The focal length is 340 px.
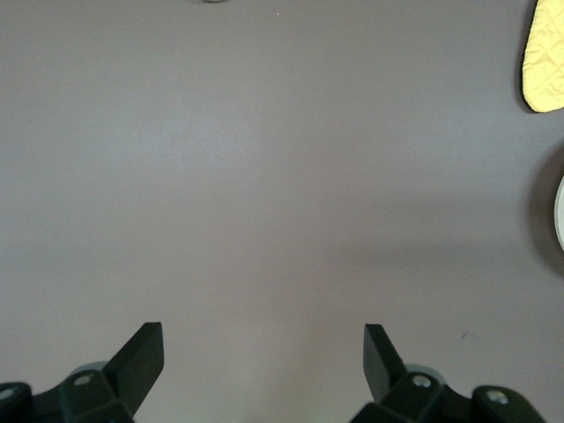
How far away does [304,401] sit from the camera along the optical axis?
68.6 cm

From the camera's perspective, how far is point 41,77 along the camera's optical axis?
2.032 ft

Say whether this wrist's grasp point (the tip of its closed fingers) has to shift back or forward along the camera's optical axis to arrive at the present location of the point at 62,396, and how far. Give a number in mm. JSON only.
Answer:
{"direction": "back", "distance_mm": 65}

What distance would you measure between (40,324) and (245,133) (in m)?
0.57

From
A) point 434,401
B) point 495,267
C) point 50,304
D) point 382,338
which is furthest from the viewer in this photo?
point 50,304

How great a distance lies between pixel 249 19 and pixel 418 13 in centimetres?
28.8

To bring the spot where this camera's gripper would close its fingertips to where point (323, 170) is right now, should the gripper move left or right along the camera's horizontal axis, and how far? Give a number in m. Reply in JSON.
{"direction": "right", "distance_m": 0.081}

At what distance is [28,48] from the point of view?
2.013 ft

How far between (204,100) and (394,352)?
1.906ft

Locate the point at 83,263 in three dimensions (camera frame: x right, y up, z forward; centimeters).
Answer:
(-39.6, -9.5, 66.6)

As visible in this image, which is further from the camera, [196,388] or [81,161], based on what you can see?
[196,388]

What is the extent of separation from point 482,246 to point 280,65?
19.38 inches

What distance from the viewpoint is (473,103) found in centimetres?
59.3

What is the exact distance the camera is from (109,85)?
2.022 ft

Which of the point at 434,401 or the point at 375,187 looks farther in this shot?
the point at 375,187

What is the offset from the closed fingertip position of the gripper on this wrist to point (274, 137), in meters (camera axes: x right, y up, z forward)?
(-0.008, 0.203, 0.450)

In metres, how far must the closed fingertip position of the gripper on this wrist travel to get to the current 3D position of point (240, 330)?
0.54

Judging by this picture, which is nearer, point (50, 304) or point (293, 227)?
point (293, 227)

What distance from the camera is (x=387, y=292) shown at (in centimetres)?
64.7

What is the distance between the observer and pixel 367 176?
2.026 ft

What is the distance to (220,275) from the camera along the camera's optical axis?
2.153 ft

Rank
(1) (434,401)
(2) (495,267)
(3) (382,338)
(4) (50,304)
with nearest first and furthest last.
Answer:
(1) (434,401), (3) (382,338), (2) (495,267), (4) (50,304)

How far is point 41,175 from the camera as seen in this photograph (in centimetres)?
64.5

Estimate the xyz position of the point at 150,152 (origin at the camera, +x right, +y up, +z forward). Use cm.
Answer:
(-24.9, 11.7, 62.9)

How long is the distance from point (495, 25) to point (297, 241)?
19.82 inches

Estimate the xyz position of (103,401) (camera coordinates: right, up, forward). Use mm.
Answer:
(-51, -52, 95)

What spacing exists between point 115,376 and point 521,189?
0.70 m
